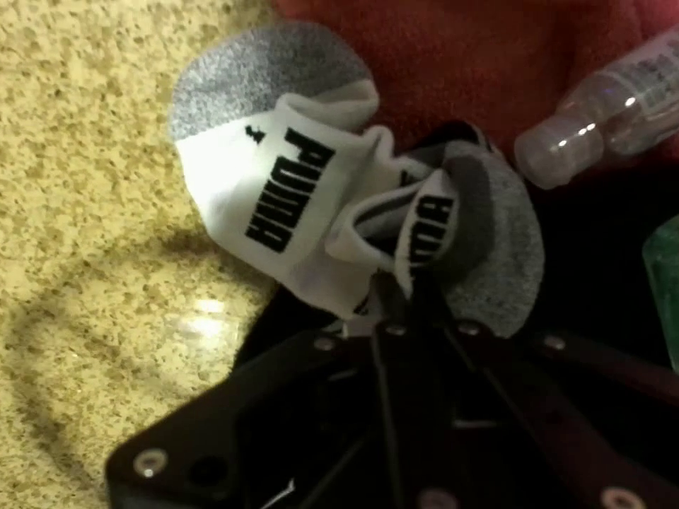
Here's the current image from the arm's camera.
Along the viewing direction, how far away is pixel 23,187 (centimetres)? Return JSON.
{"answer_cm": 21.7}
Along the viewing direction, how far away is the pink cloth seen at 456,78 (centimetres)? Return JSON.
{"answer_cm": 21.2}
Along the viewing direction, how far away is pixel 233,362 (centimetres)? Return JSON.
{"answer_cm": 26.1}
Along the viewing direction, how far away is pixel 530,39 (centimetres)? Return JSON.
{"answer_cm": 20.9}
Along the viewing direction, how far away is pixel 79,61 (centimetres)? Return JSON.
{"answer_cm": 20.1}
